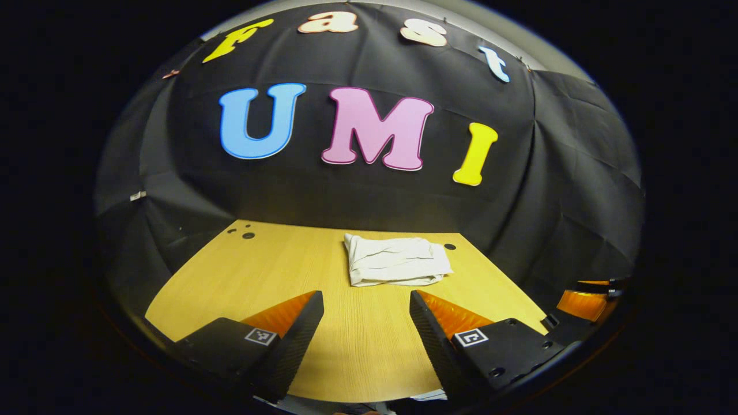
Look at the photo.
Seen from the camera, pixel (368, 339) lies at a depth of 0.30 m.
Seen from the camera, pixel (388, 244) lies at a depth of 0.64 m.
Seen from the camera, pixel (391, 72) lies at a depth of 0.45 m.
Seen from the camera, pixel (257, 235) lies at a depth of 0.62 m.
